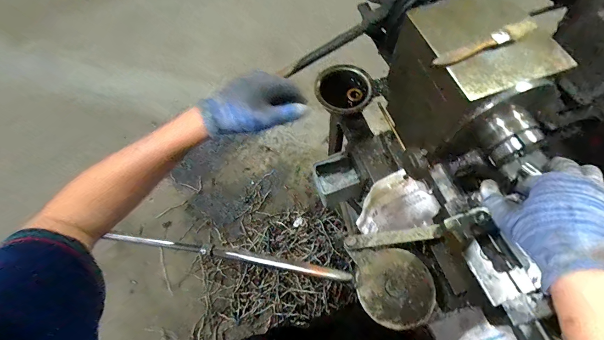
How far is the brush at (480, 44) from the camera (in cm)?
41.0
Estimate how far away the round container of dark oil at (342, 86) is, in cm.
71.9
